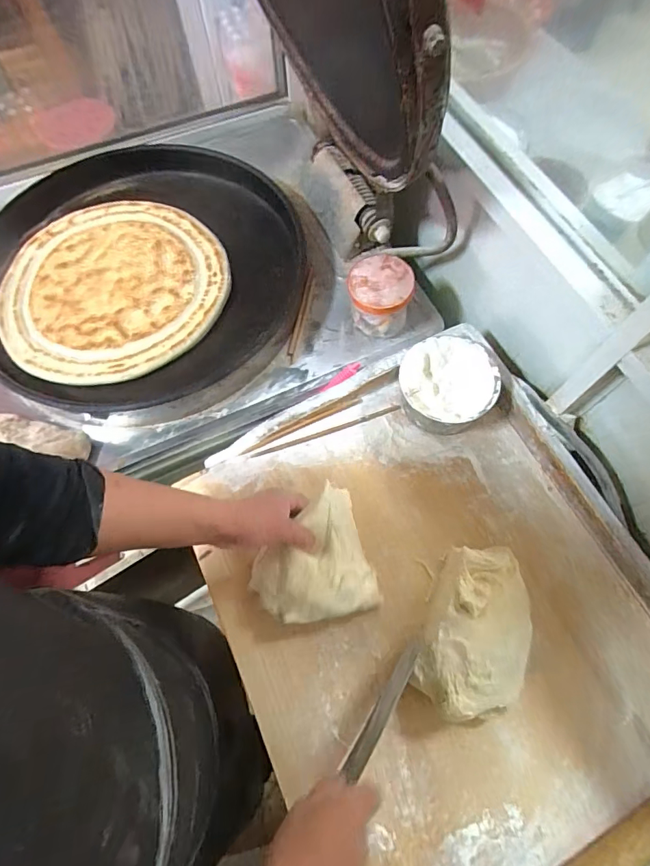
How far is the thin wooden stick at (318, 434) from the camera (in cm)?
66.1
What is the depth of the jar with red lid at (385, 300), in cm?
68.8
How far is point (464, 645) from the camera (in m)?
0.473
